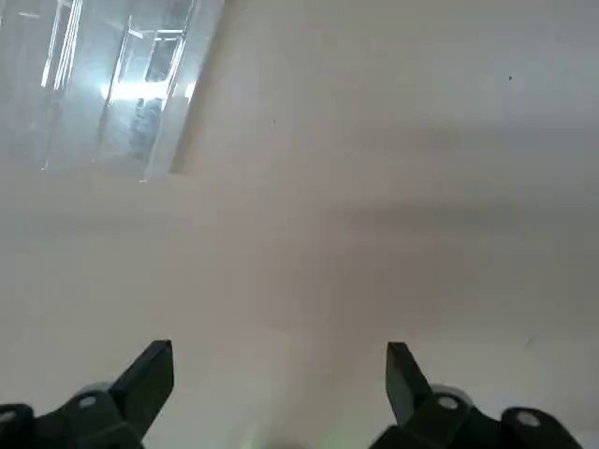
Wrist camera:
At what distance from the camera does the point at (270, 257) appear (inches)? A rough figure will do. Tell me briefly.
It's about 21 in away.
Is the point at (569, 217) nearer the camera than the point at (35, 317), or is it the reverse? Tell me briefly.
The nearer one is the point at (569, 217).
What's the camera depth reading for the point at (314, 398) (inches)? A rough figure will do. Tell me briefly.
24 in or so.
